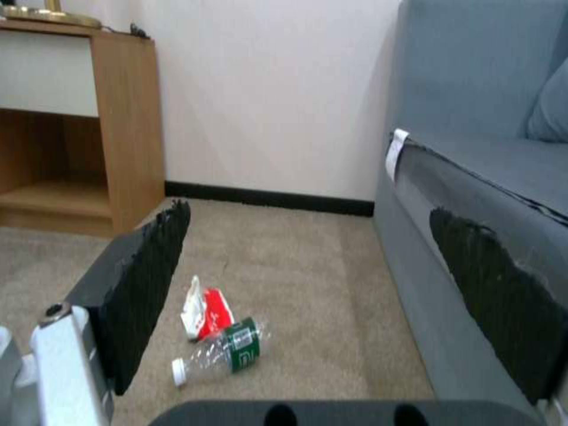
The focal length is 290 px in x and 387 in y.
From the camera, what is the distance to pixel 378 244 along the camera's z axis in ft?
3.17

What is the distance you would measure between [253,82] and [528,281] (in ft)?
3.44

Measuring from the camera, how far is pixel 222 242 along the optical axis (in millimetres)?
906

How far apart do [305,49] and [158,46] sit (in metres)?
0.53

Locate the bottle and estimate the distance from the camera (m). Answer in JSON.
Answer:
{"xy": [222, 352], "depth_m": 0.509}

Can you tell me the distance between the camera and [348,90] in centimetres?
102.0

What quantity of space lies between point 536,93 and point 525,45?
101 millimetres

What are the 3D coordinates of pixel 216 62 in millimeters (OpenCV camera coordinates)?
(-245, -409, 1035)

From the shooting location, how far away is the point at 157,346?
57.0 centimetres

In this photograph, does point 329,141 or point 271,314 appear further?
point 329,141

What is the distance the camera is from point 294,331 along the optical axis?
0.63 metres

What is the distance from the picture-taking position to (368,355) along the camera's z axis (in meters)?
0.59

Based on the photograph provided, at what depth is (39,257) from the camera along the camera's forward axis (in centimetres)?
77.0

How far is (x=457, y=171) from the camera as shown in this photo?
0.46 meters

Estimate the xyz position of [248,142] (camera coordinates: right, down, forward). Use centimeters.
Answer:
(-13.8, -20.3, 110.1)

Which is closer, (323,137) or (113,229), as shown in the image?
(113,229)

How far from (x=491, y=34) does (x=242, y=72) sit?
757 millimetres

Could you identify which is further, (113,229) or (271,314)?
(113,229)
